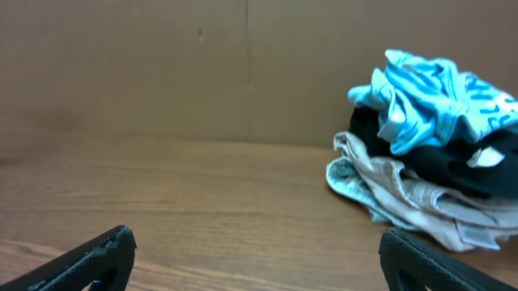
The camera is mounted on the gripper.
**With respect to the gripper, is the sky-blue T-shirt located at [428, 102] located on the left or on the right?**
right

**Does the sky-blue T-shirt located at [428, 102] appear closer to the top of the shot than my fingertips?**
yes

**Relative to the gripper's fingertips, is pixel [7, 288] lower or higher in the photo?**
lower

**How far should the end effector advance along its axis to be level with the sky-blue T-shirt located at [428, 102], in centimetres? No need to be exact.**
25

